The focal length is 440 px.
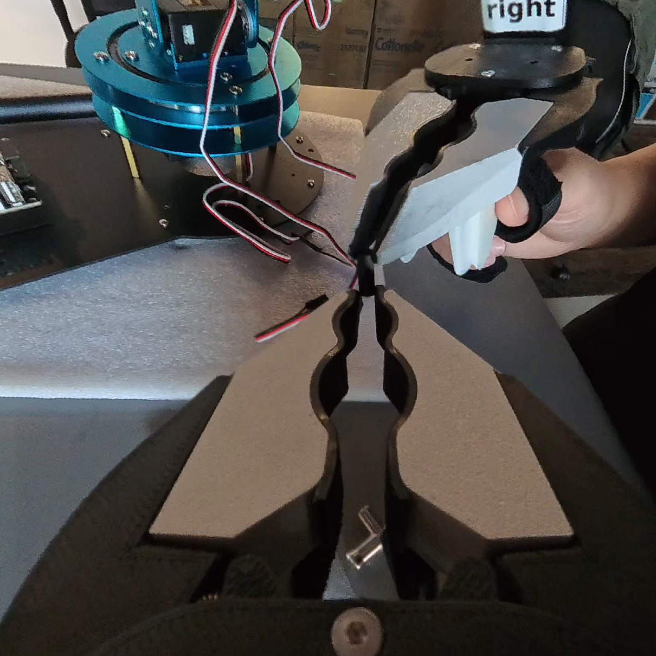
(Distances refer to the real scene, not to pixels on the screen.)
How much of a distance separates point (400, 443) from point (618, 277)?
2194 mm

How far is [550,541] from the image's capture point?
60mm

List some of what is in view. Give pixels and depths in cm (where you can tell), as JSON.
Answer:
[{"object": "foam sheet", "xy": [88, 319], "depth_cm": 23.7}, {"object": "servo wire", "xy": [363, 282]}, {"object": "black base plate", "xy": [20, 239], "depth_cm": 25.7}]

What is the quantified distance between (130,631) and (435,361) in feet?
0.232

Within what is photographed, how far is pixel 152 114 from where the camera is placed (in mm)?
234

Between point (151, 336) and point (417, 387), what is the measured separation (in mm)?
179

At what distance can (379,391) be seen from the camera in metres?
0.223

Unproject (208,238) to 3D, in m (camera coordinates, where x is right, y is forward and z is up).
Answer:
(-0.068, 0.272, 0.053)

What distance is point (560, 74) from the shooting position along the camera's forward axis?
0.565 ft

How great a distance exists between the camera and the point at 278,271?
0.270 m

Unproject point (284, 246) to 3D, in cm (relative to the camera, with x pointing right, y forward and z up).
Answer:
(-2.4, 28.2, 5.1)

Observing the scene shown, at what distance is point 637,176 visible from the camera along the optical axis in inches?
9.47

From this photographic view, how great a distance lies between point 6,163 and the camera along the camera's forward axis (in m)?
0.253

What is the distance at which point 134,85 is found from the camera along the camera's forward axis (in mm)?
232
